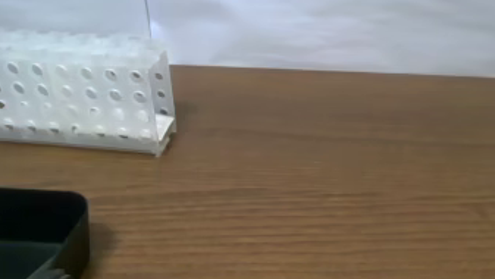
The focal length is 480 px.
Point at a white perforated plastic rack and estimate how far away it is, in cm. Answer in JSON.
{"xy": [60, 88], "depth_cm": 44.0}
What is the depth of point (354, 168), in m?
0.45
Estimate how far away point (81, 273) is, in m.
0.32
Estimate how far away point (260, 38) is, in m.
0.61
